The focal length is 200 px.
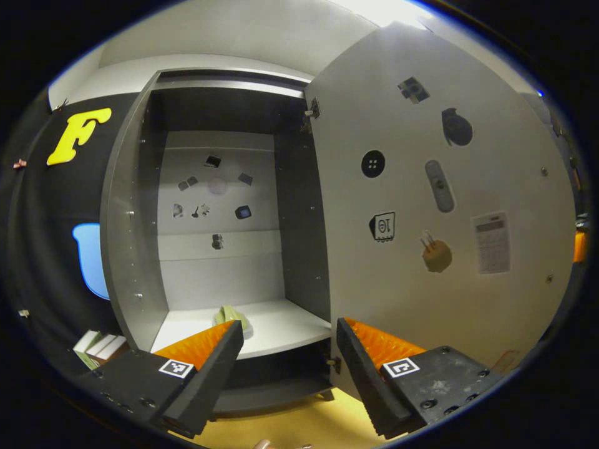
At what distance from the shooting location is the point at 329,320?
0.38 m

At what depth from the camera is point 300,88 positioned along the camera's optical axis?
38.5 cm

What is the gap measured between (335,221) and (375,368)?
0.893 feet

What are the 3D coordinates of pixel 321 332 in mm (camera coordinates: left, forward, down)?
(-46, 342, 241)

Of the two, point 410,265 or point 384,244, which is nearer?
point 410,265

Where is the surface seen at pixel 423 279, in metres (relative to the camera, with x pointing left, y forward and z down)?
(-0.137, 0.181, 0.068)

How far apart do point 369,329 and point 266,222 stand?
497 millimetres

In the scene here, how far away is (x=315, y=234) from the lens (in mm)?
404

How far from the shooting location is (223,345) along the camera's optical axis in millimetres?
98

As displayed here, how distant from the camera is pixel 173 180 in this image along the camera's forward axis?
18.64 inches

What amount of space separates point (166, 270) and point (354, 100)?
0.60 meters

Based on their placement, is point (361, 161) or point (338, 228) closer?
point (361, 161)

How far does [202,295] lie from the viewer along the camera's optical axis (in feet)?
1.55

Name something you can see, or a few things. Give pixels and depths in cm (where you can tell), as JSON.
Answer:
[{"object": "white shelf", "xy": [277, 327], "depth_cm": 37.6}, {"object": "yellowish wooden bench", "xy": [290, 424]}, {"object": "tall grey cabinet", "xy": [140, 249], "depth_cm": 29.9}]

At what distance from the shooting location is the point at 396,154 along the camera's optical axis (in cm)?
20.8

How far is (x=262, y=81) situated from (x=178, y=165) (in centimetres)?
35.3

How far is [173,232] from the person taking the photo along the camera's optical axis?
0.46 m

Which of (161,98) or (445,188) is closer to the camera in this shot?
(445,188)
